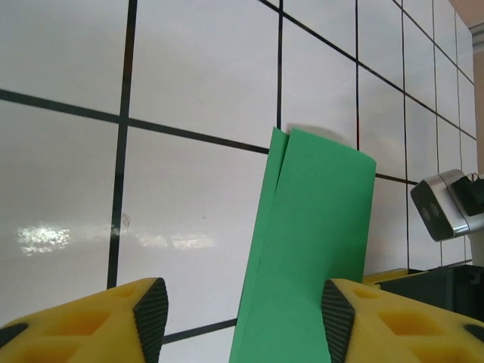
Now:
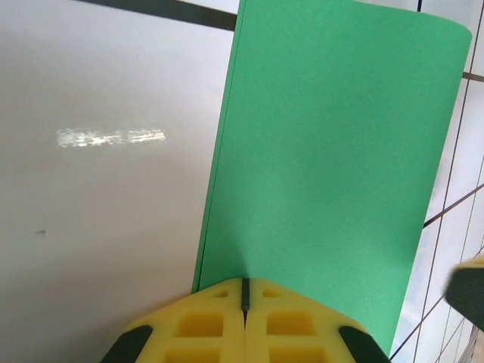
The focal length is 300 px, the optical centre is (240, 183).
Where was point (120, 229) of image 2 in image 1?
[225, 224]
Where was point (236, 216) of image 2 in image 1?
[268, 231]
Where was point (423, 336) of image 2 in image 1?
out of view
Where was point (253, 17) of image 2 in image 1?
[275, 149]
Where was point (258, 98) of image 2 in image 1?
[277, 180]
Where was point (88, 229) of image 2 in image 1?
[216, 221]
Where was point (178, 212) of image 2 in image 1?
[245, 223]
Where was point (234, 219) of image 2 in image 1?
[267, 233]
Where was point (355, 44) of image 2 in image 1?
[320, 160]
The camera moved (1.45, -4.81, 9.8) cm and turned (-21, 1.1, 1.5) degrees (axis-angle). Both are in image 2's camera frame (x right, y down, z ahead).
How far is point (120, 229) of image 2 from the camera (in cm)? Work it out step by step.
Match in image 1: (225, 224)
Lens distortion: small
Corrected for the turn = (225, 224) rotated by (21, -1.1, -1.5) degrees = (218, 113)
Parallax in y = 113 − 229 = -116 px
Pixels from centre = 113 − 183 = -70 px
Depth = (focal length × move down − pixels from centre × move ahead) / parallax = (300 × (-4.81) − (-70) × 9.8) / (-116) = (-1443 − (-686)) / (-116) = -757 / (-116) = 6.5 cm
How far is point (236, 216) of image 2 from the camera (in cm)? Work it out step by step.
Match in image 1: (268, 231)
Lens distortion: small
Corrected for the turn = (268, 231) rotated by (21, -1.1, -1.5) degrees = (262, 119)
Parallax in y = 119 − 216 = -97 px
Pixels from centre = 119 − 183 = -64 px
Depth = (focal length × move down − pixels from centre × move ahead) / parallax = (300 × (-4.81) − (-64) × 9.8) / (-97) = (-1443 − (-627.2)) / (-97) = -815.8 / (-97) = 8.4 cm
